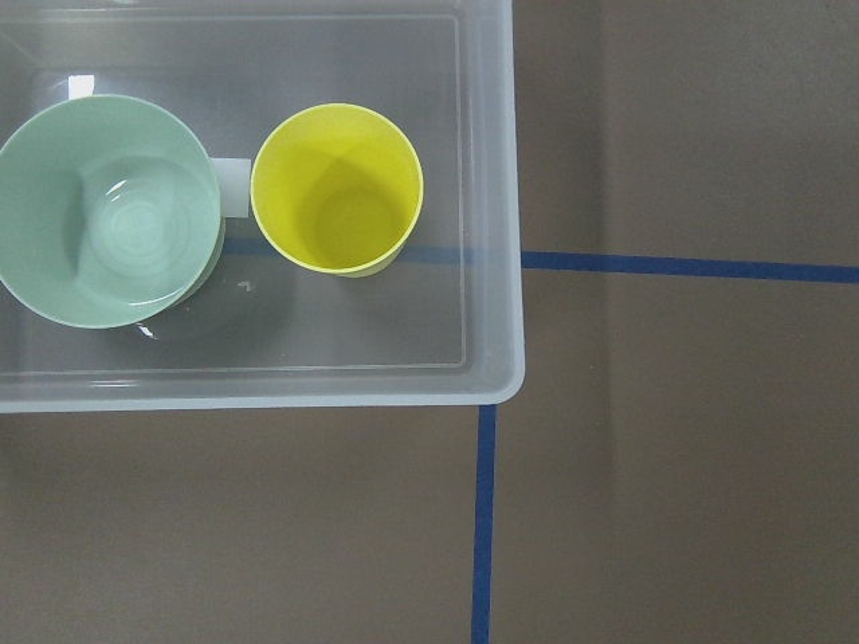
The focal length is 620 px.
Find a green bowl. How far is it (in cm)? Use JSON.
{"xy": [112, 238], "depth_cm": 35.3}
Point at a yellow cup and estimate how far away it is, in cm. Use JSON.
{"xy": [338, 177], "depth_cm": 34.3}
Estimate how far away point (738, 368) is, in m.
0.36
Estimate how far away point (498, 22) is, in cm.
27.8
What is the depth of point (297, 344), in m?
0.35
